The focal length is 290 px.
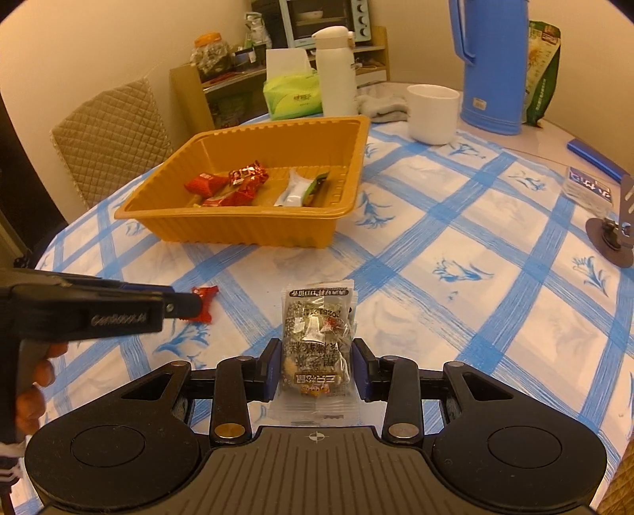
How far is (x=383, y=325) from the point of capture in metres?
0.225

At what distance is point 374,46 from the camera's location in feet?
3.508

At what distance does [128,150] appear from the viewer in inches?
35.40

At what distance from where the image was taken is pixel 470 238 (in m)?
0.270

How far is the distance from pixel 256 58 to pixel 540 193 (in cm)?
109.4

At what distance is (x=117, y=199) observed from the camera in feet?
1.517

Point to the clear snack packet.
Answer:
(317, 340)

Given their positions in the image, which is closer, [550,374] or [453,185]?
[550,374]

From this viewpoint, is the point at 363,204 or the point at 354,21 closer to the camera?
the point at 363,204

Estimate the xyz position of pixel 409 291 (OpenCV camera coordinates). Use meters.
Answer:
(0.079, 0.015, 0.242)

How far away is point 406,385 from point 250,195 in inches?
12.16

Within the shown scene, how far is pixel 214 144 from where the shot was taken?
0.408 meters

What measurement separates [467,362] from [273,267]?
0.631 feet

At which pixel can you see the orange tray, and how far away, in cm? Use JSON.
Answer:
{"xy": [253, 229], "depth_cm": 27.8}

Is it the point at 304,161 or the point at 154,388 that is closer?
the point at 154,388

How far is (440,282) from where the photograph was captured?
0.796ft

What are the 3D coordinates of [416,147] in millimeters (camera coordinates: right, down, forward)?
(153, -194, 407)

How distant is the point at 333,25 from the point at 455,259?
1.309 meters

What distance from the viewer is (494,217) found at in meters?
0.285
